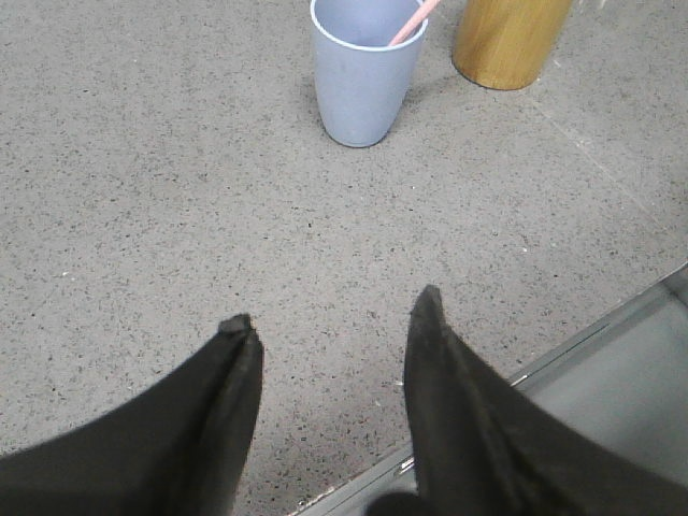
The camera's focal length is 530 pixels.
Find the distance between the surface at (447,36) and the camera. Round it. Spell it out. fifty-one centimetres
Estimate depth: the surface at (470,294). Round it. Spell it out. thirty-six centimetres
camera distance: the surface at (475,426) less than the surface at (433,257)? Reply YES or NO. YES
Depth to the surface at (526,198), please. Round it. Spell it out. forty centimetres
In this picture, how far from the camera is the surface at (540,81)? Round it. Spell it out. forty-eight centimetres
Does the surface at (435,115) fall at a range of less than 80 centimetres from the camera? Reply YES or NO. YES
If you measured straight from the surface at (475,426) to the surface at (433,257) with a ruler, what would you get? Round it. Spell it out. twenty-nine centimetres
